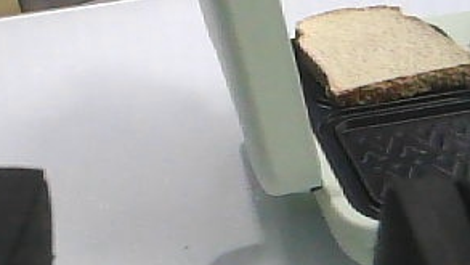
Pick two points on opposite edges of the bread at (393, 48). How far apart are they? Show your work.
Physical size ≈ 10.8 cm
Opposite edges: (307, 65), (449, 38)
Size in the image = sqrt((449 - 307)^2 + (65 - 38)^2) = 145 px
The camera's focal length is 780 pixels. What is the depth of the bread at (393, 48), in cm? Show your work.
Depth = focal length * physical size / size in the image = 780 * 10.8 / 145 = 58.1 cm
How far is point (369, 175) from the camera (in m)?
0.471
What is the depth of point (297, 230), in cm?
51.5
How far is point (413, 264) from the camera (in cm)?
10.0
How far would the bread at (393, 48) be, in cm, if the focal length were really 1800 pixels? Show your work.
Depth = focal length * physical size / size in the image = 1800 * 10.8 / 145 = 134.1 cm
